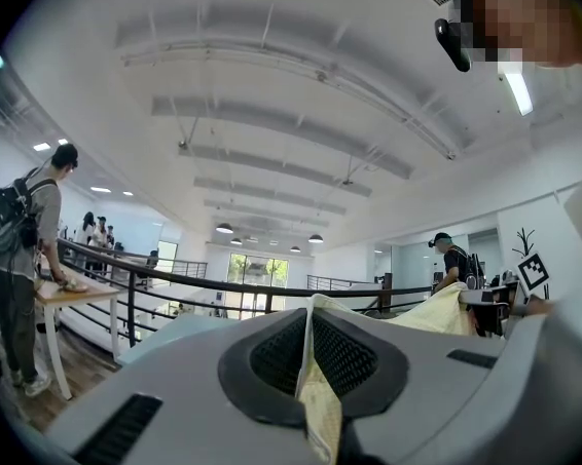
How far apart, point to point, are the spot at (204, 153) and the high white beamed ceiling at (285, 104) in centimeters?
259 centimeters
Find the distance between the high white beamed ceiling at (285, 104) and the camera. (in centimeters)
217 centimeters
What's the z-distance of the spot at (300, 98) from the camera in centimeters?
201 centimeters
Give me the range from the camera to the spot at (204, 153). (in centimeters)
360 centimeters
